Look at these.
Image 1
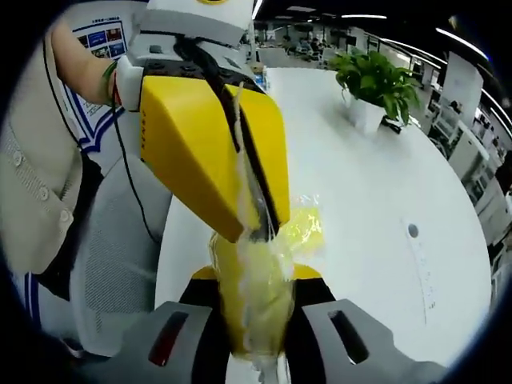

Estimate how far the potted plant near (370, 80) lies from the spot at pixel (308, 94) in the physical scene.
Roughly 18.7 in.
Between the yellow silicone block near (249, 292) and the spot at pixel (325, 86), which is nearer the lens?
The yellow silicone block near (249, 292).
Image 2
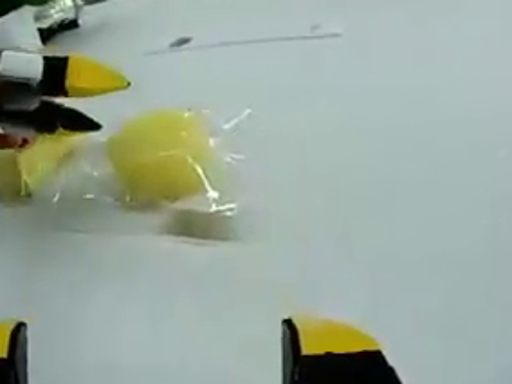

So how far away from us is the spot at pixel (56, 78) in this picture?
Roughly 9.3 in.
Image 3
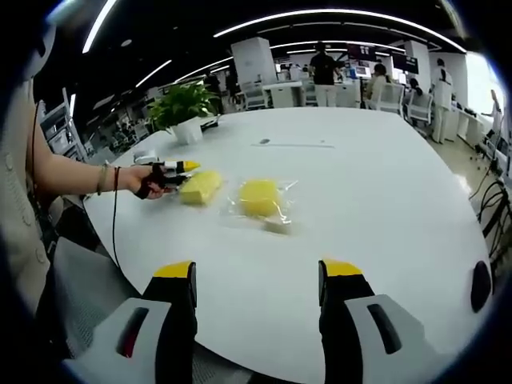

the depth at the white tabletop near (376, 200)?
Roughly 11.1 in.
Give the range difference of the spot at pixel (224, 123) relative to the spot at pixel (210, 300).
Roughly 32.0 in.
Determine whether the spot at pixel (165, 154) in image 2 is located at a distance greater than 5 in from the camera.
Yes.
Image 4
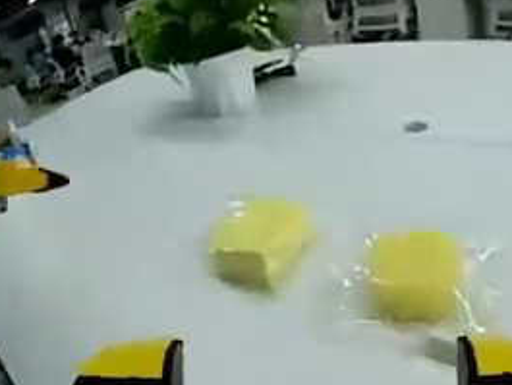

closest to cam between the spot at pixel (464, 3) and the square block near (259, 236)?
The square block near (259, 236).
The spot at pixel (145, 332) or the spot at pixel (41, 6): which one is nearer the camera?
The spot at pixel (145, 332).
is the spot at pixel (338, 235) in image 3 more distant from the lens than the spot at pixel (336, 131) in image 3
No.
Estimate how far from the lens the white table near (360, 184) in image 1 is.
Roughly 15.1 in.
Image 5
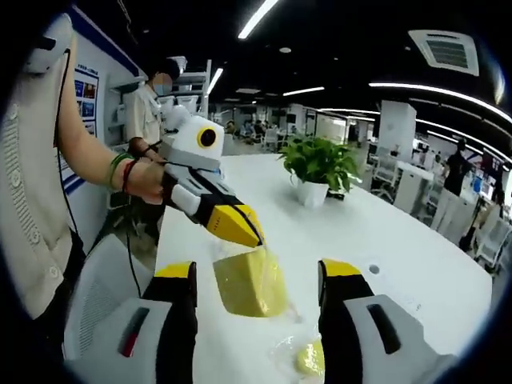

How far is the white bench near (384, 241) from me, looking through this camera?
Roughly 19.8 in.
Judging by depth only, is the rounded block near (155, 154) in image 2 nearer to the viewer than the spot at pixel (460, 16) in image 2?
Yes.
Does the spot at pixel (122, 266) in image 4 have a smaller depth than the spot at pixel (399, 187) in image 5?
Yes.
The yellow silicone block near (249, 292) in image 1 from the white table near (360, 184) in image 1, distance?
Roughly 16.8 in.
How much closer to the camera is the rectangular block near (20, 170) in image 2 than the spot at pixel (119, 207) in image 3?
7.4 in.
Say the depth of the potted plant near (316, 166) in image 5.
Roughly 24.9 in.
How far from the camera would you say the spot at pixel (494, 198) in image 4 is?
Roughly 15.0 in.
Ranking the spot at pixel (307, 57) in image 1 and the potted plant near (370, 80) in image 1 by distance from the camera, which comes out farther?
The spot at pixel (307, 57) in image 1.
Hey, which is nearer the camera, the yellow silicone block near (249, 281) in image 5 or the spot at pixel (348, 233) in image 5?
The yellow silicone block near (249, 281) in image 5.
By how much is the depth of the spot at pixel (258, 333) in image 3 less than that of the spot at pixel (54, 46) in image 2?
24.4 in.
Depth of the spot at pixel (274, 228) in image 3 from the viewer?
Roughly 11.6 in.
